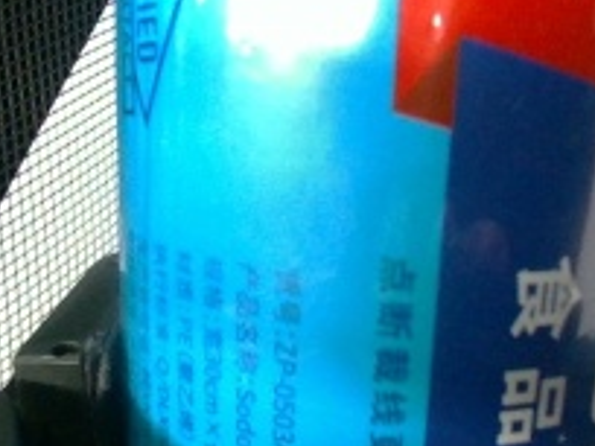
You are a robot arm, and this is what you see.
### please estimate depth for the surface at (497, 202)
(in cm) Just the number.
5.1

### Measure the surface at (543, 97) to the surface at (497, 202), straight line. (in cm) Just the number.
0.9

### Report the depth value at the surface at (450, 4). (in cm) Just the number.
4.7

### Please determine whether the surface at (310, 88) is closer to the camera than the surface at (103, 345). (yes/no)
Yes.

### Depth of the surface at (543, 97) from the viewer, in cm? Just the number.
4.9

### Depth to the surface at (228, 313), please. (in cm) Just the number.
5.5

